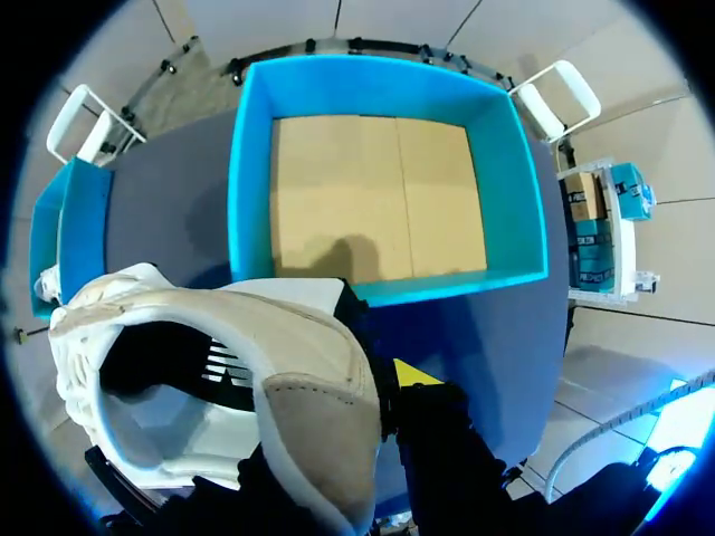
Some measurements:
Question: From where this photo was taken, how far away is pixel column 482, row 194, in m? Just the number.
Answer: 0.376

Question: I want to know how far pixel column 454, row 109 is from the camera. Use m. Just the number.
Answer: 0.316

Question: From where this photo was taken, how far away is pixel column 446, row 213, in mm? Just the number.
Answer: 370

